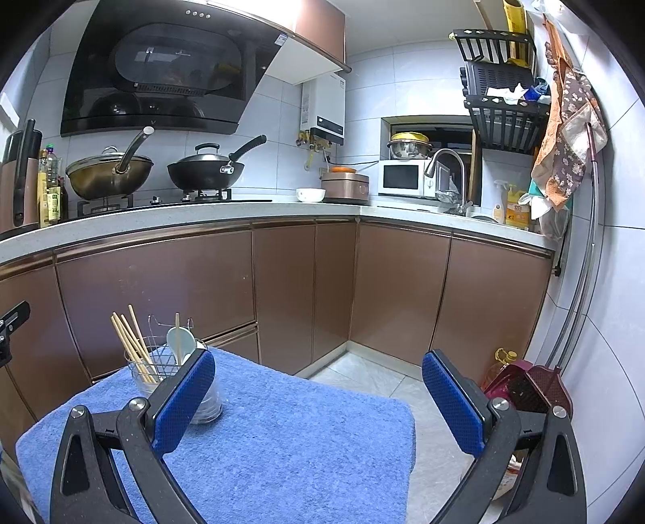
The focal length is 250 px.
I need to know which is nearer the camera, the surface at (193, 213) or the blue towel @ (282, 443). blue towel @ (282, 443)
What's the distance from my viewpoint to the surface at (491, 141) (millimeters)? 966
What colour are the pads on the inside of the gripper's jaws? Blue
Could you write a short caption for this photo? A gripper reaches over a cloth-covered surface in a kitchen with brown cabinets and white tiled walls.
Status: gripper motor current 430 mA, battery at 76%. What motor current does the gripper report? 430 mA
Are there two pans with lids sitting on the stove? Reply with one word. Yes
